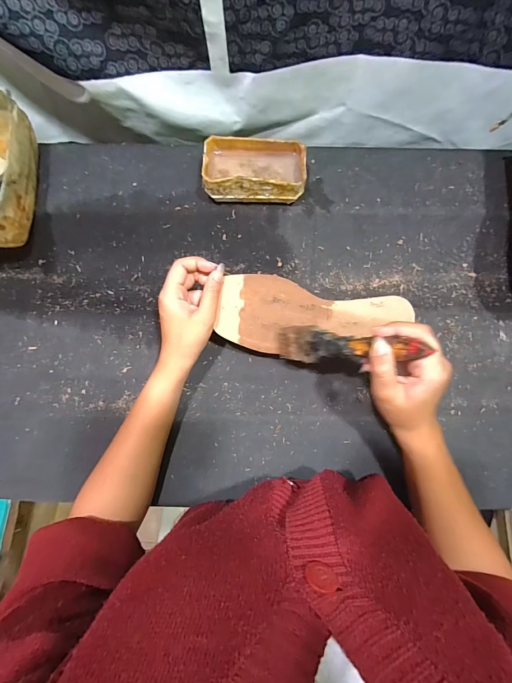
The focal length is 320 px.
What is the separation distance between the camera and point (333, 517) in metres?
0.232

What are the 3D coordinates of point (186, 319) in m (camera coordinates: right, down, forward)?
(-0.071, -0.022, 0.330)

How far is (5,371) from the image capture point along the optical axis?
1.279ft

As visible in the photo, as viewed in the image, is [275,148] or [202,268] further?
[275,148]

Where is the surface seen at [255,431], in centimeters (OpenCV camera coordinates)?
(-0.1, 10.7, 37.5)

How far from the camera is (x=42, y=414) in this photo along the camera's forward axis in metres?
0.382

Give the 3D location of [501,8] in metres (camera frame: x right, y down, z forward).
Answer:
(0.345, -0.466, 0.462)

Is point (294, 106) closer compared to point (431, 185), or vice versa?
point (431, 185)

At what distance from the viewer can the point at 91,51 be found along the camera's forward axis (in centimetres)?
49.9

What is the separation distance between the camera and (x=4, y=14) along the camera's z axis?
450 millimetres

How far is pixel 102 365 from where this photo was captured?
0.391 m

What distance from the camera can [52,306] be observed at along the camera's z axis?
0.415m

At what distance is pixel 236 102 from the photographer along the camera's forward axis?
57.8 centimetres

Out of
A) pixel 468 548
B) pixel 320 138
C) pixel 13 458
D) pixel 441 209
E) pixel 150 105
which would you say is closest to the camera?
pixel 468 548

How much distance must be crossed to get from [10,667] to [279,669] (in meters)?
0.145

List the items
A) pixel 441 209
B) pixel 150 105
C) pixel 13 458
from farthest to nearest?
pixel 150 105 > pixel 441 209 > pixel 13 458

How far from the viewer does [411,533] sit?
0.768 feet

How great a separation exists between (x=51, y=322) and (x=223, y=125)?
0.487 meters

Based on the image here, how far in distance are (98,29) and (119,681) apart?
2.379 ft

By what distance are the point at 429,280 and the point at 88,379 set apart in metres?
0.468

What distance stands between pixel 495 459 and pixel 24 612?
0.458 meters

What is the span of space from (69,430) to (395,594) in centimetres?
36.0

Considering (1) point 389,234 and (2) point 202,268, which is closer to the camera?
(2) point 202,268
